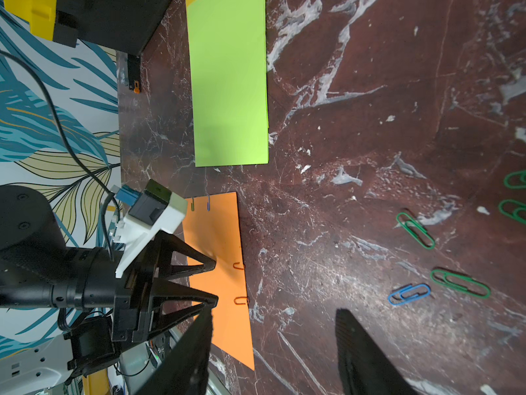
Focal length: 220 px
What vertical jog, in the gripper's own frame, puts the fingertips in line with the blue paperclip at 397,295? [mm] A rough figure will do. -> down by 46 mm
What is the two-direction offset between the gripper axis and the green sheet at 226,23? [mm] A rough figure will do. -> left by 57 mm; up by 140 mm
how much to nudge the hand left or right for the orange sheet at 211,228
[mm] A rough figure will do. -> left by 91 mm
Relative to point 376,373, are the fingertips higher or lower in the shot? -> higher
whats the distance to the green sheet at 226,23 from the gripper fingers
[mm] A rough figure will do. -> around 299 mm
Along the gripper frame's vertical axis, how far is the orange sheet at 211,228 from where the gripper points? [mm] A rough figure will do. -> down by 97 mm
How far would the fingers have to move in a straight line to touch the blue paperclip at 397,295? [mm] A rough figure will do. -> around 114 mm
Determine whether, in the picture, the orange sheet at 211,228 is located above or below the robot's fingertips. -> above
